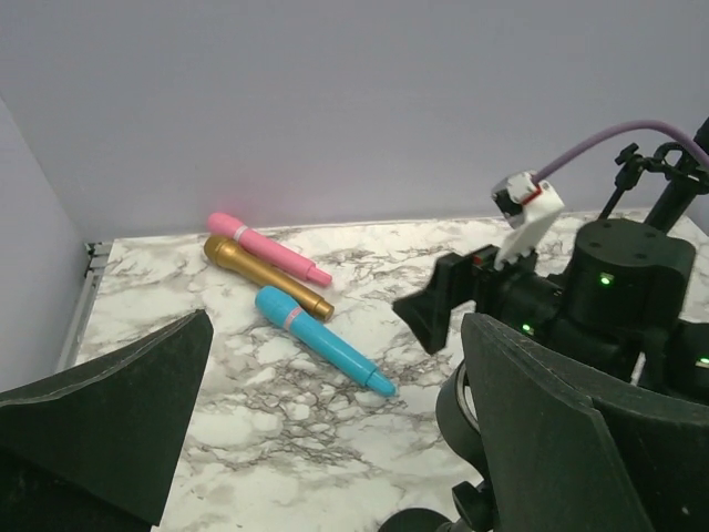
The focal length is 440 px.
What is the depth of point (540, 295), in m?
0.357
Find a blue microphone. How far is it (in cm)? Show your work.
Location: (277, 305)
Opposite edges: (258, 292), (394, 394)
Size in pixels = √((394 - 258)² + (394 - 292)²) = 170 px
True size ≈ 23.5 cm
Depth = focal length × true size / size in pixels = 440 × 23.5 / 170 = 60.8 cm
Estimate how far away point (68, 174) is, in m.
0.644
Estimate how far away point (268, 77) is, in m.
0.589
